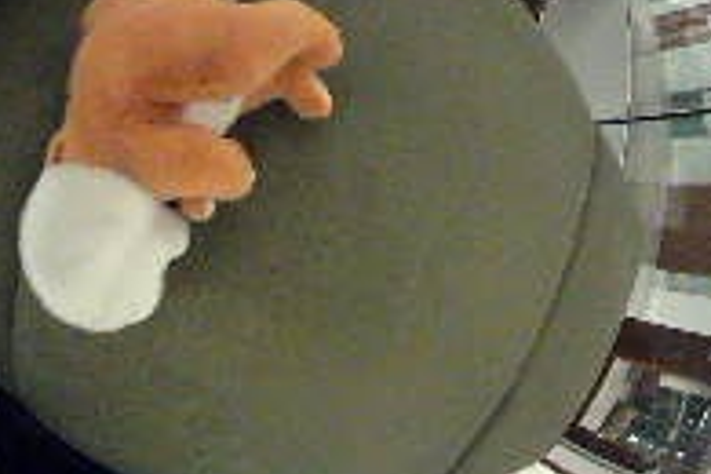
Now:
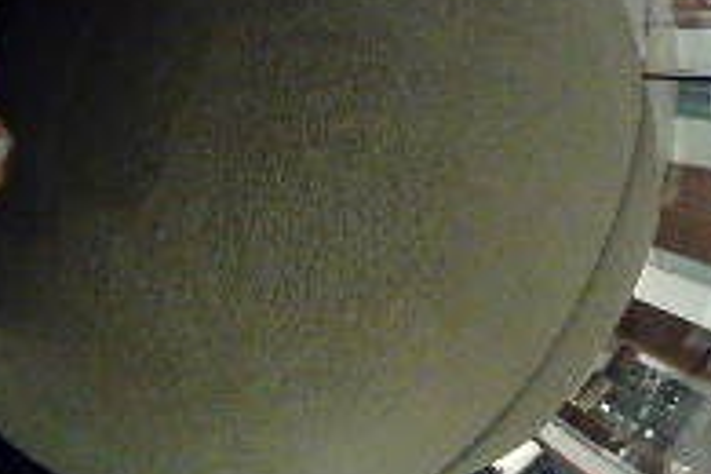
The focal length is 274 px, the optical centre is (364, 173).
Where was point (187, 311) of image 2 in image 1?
[306, 282]
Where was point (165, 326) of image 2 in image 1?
[293, 292]
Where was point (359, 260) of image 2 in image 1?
[388, 257]
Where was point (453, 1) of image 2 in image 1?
[429, 124]
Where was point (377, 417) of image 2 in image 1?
[400, 375]
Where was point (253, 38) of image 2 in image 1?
[342, 156]
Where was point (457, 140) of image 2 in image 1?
[434, 195]
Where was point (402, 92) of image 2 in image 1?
[405, 175]
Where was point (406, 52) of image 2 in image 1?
[406, 156]
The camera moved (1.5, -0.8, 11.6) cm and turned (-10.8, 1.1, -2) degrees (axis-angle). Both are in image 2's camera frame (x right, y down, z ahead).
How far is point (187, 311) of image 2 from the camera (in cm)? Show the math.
Same point in image 1: (306, 282)
Lens distortion: too large to triangulate
Depth by eye ≈ 7.9 cm
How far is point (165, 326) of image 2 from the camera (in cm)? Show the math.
Same point in image 1: (293, 292)
Lens distortion: too large to triangulate
Depth by eye ≈ 7.6 cm
